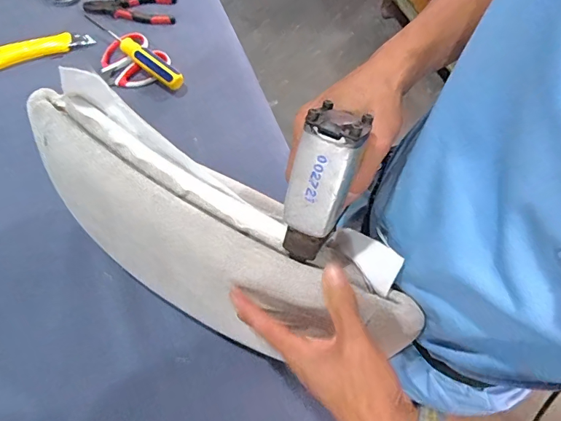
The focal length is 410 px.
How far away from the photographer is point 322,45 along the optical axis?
1.703 m

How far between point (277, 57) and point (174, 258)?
56.24 inches

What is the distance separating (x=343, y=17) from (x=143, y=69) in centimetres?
136.4

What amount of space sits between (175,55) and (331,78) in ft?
3.562

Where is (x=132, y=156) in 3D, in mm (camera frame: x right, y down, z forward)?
(-138, -50, 381)

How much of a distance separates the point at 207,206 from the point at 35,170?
37.4 centimetres

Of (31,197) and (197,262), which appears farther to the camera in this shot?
(31,197)

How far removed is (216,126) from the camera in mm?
642

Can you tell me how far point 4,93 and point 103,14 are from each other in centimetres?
21.0

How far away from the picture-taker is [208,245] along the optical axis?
1.196ft

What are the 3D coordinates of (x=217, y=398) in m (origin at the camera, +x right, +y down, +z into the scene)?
(-0.074, 0.222, 0.485)

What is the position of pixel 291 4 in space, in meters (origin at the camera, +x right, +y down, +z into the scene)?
(0.047, -0.917, 1.820)

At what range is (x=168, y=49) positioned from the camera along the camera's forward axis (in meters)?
0.693

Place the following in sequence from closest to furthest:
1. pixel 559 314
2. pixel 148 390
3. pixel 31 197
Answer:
pixel 559 314 → pixel 148 390 → pixel 31 197

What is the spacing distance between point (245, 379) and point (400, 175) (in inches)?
12.17

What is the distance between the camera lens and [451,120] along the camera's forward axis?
0.282 meters

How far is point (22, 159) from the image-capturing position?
1.977ft

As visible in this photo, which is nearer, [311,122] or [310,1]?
[311,122]

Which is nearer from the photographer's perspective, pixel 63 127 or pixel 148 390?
pixel 63 127

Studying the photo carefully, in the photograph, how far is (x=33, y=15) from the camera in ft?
2.305

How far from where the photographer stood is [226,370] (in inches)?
19.41

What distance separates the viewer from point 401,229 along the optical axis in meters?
0.350

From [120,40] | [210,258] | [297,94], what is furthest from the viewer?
[297,94]
